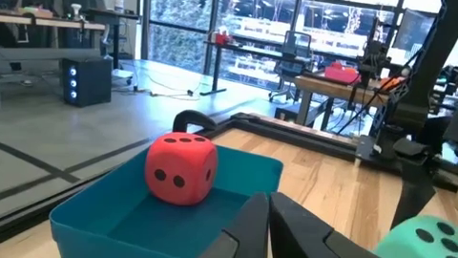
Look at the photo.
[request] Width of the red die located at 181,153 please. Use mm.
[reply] 97
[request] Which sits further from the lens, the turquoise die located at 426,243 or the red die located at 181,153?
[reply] red die
